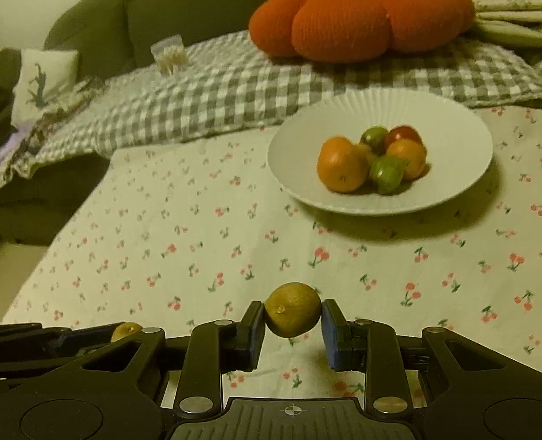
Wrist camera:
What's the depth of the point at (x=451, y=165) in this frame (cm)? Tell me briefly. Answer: Estimated at 25.4 centimeters.
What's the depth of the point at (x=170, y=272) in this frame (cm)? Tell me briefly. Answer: Estimated at 28.8 centimeters.
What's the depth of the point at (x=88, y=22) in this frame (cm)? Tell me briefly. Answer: Estimated at 96.8 centimeters.
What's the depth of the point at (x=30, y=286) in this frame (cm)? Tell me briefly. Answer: Estimated at 34.4 centimeters.
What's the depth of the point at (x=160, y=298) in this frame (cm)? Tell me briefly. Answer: Estimated at 26.8 centimeters.
